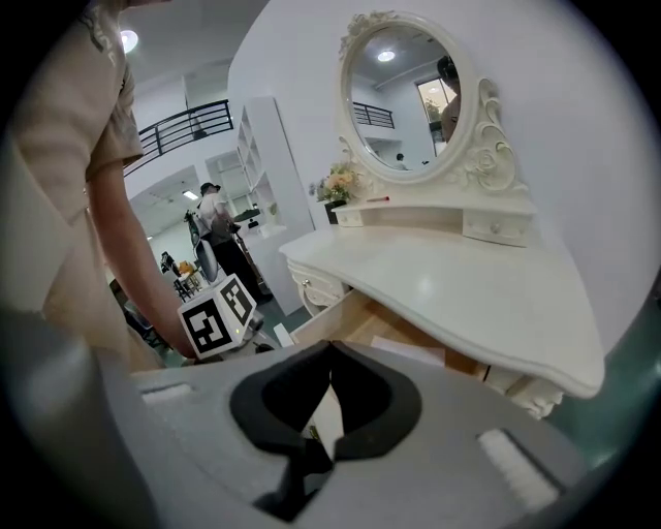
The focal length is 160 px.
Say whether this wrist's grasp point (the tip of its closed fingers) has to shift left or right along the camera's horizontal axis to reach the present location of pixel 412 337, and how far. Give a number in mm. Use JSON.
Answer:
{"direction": "right", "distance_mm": 199}

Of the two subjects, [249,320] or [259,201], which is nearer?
[249,320]

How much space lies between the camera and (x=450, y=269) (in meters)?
0.27

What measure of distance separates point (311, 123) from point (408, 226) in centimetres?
88.5

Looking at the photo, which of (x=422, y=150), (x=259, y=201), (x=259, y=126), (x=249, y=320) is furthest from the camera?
(x=259, y=201)

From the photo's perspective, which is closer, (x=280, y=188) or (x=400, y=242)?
(x=400, y=242)

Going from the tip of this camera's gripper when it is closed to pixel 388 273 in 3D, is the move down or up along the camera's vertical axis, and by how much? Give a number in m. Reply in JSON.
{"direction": "up", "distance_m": 0.031}

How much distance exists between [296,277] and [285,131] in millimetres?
1253

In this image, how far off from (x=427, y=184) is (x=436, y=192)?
0.142 feet

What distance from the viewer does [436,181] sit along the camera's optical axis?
0.43 meters

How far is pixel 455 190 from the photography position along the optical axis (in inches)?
15.36

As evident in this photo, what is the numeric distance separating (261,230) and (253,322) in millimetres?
1243

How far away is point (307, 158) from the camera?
3.315ft

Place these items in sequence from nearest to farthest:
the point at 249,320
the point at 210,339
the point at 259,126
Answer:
the point at 210,339, the point at 249,320, the point at 259,126

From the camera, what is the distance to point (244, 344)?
178 millimetres

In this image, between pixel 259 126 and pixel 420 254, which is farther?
pixel 259 126

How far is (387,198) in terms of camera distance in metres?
0.59

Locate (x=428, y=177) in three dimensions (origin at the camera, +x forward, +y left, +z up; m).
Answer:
(0.437, -0.329, 0.289)

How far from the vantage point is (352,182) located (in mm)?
686

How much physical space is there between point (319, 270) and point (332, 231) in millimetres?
333

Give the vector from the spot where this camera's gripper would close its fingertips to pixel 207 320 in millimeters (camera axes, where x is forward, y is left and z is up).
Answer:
(27, 123, -8)

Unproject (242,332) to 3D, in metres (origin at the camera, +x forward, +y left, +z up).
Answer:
(0.151, 0.098, -0.077)

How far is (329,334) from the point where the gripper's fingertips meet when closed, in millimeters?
309

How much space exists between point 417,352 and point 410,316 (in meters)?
0.14

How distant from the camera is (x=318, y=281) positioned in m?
0.53

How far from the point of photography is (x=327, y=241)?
648 mm

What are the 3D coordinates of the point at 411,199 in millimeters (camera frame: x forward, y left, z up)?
(498, -289, 225)
